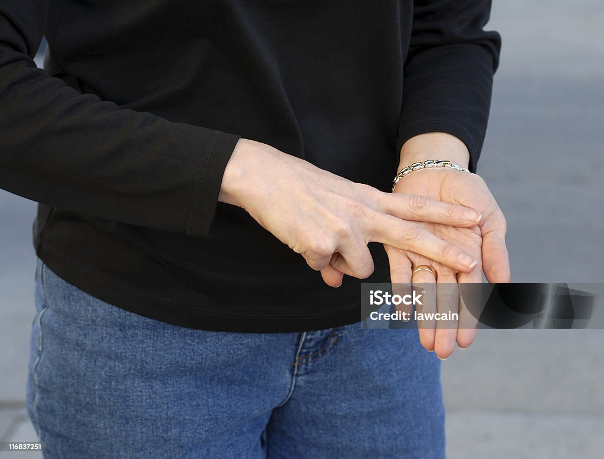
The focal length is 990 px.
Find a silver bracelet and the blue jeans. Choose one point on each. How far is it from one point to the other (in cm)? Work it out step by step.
Silver bracelet: at (426, 167), depth ≈ 82.4 cm
Blue jeans: at (223, 387), depth ≈ 82.3 cm
Offset in the image plane ≈ 25.1 cm
Depth offset = 82.4 - 82.3 = 0.1 cm
Total distance = √(offset in the image plane² + depth offset²) = √(25.1² + 0.1²) = 25.1 cm
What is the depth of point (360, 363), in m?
0.868
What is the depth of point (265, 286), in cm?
83.5
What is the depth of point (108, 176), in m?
0.725
